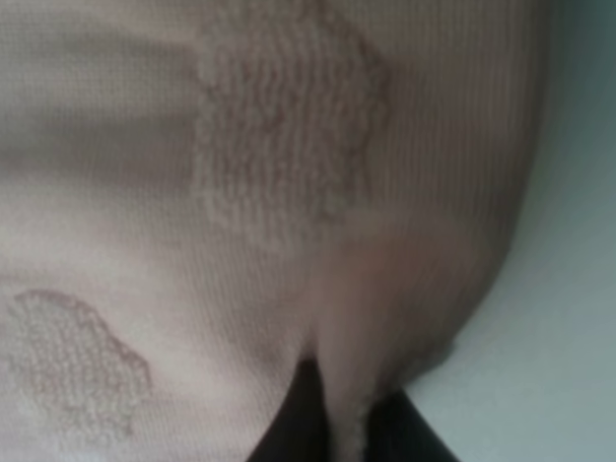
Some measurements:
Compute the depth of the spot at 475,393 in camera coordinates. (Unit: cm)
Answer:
12.0
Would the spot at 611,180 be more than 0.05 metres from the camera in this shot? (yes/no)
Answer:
Yes
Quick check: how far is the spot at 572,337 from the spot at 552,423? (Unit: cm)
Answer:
1.8
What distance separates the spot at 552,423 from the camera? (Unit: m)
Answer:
0.119
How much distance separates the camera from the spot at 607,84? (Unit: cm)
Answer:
9.9
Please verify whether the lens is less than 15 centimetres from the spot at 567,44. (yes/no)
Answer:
Yes
